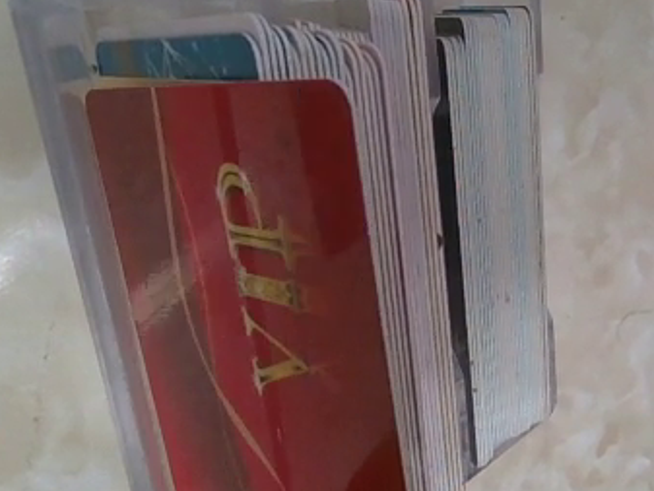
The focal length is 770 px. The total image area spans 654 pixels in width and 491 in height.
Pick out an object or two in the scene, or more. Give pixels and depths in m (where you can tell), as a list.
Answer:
- clear plastic box [98, 165]
- red VIP card [231, 303]: 0.101 m

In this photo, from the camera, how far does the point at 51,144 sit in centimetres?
15.3

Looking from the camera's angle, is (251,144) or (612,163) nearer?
(251,144)

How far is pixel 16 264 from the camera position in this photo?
0.154 metres

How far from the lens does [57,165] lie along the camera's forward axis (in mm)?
154

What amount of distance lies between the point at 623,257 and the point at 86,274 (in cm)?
17.6

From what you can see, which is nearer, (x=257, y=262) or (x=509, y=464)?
(x=257, y=262)

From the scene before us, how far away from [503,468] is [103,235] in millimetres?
148

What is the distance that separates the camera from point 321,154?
78 mm

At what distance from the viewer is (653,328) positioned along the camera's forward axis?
0.885 feet

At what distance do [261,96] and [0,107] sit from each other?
0.284ft

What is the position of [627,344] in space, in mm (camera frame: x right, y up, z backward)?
(108, -36, -264)

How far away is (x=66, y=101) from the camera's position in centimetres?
15.4

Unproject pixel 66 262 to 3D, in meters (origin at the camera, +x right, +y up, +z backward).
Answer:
(-0.051, -0.004, -0.159)

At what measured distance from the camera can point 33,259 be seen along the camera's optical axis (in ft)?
0.511

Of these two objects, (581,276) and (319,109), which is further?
(581,276)

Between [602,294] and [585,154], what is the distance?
5.0 centimetres

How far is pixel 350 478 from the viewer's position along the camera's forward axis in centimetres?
8.9
